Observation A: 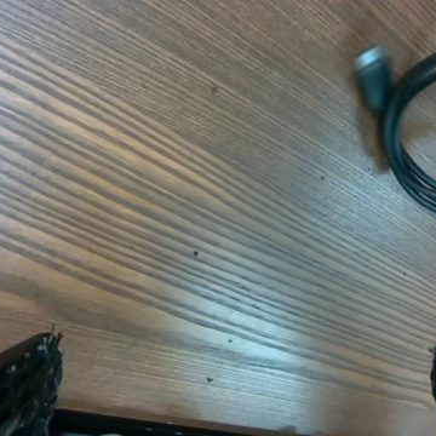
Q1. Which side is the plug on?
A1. Right

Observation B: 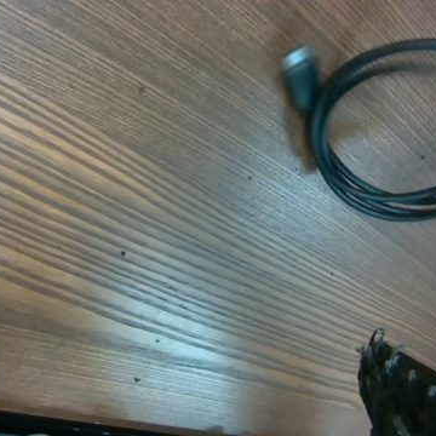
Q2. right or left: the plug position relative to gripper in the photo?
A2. Right

